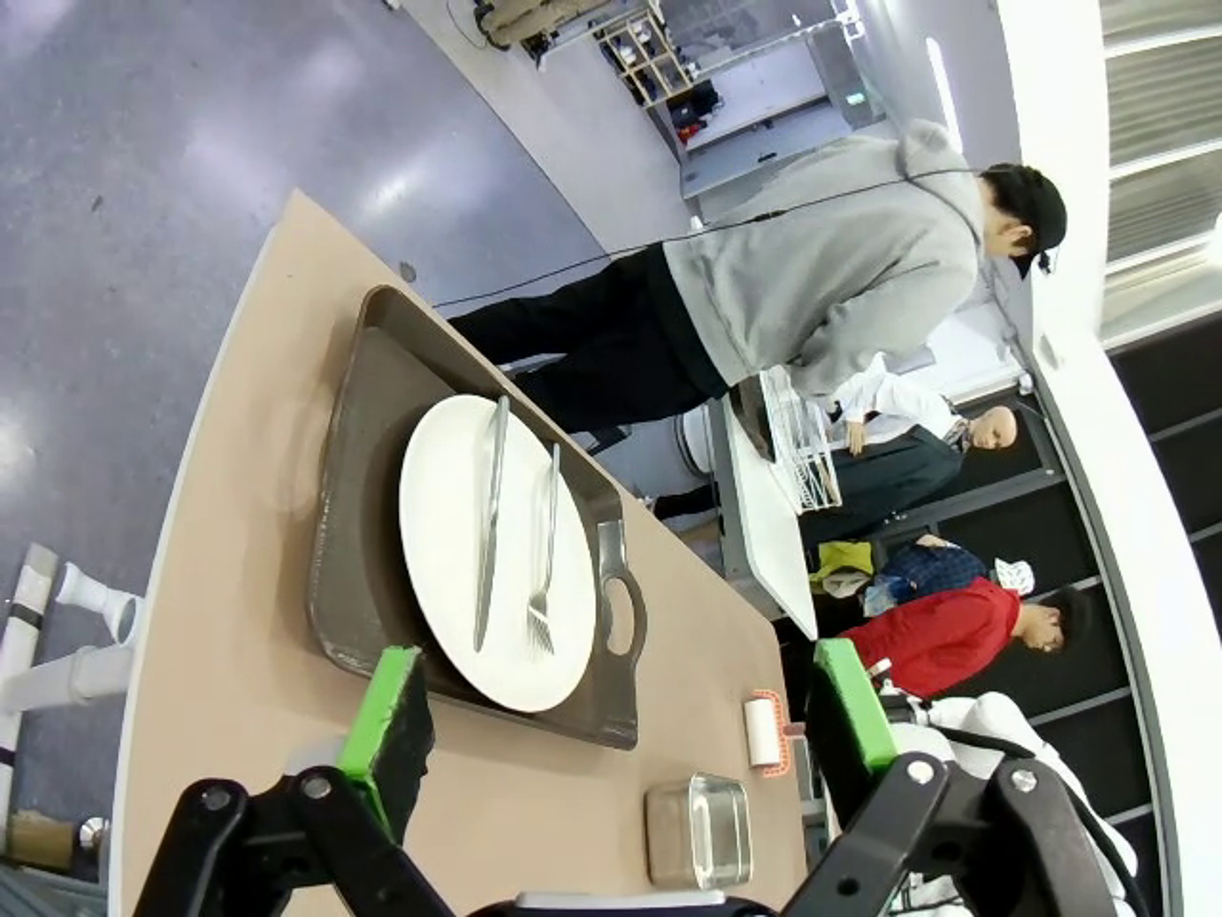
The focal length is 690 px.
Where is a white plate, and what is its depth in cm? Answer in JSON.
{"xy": [447, 463], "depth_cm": 51.1}
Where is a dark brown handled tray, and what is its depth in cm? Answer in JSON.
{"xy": [405, 363], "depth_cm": 52.3}
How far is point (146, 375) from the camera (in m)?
1.098
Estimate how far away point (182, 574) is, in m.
0.303
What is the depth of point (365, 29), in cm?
208.6
